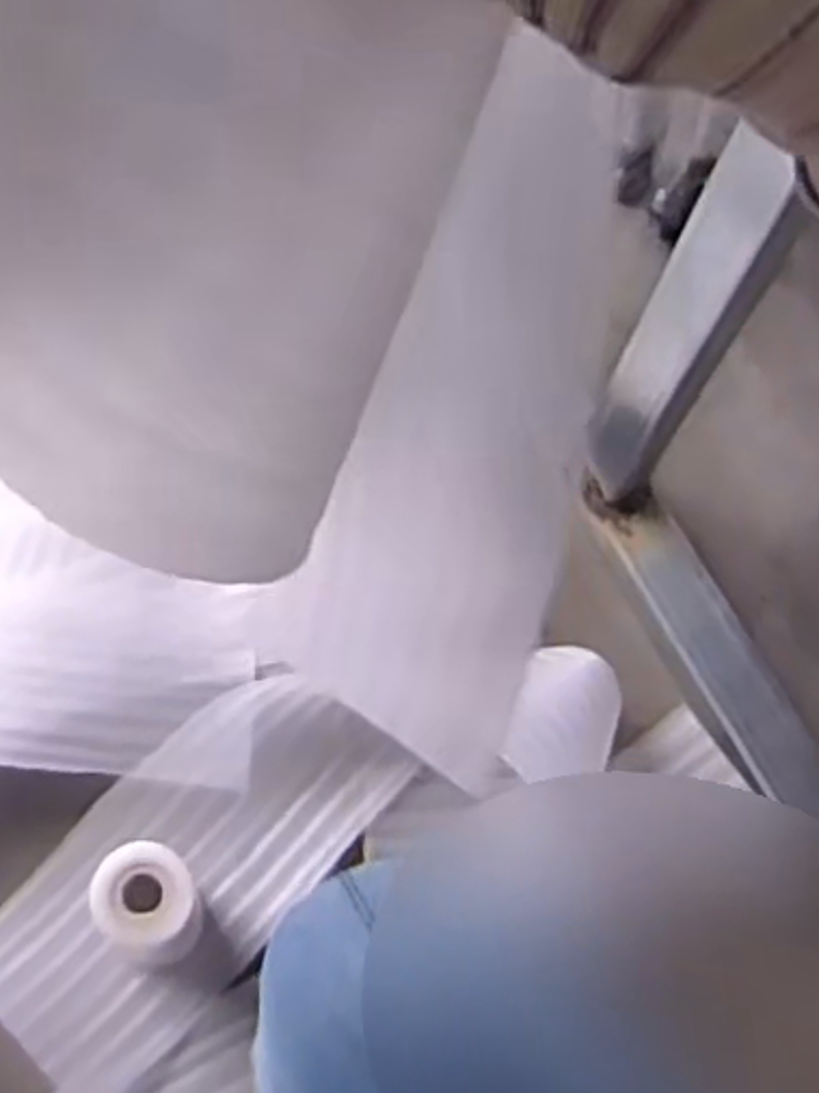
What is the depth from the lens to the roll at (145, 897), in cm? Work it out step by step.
Edges: (145, 840), (145, 968)
Real size parallel to the image plane ≈ 7.9 cm
Apparent size = 968 - 840 = 128 px
Focal length ≈ 1270 px
Distance from the camera = focal length × real size / apparent size = 1270 × 7.9 / 128 = 78.4 cm
